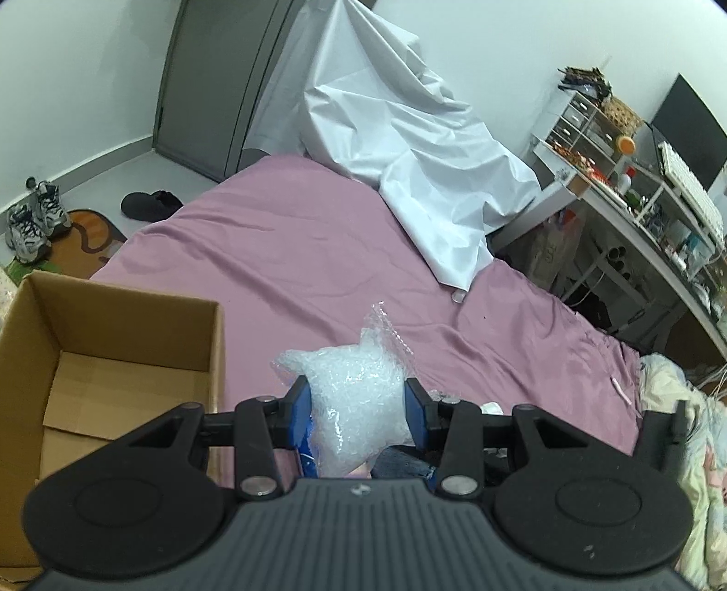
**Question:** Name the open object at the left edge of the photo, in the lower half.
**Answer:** a cardboard box

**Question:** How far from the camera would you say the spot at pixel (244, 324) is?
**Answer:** 0.298 metres.

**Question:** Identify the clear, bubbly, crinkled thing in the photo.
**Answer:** It is a piece of bubble wrap.

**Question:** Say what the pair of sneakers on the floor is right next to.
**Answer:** a brown patterned mat

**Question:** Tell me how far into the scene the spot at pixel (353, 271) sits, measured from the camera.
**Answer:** 0.412 metres.

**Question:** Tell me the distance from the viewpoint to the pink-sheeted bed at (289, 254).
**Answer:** 0.387 metres.

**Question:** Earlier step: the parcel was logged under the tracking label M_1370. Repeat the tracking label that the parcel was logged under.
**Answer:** The parcel was logged under the tracking label M_1370.

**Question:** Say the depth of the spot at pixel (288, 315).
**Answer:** 0.325 metres.

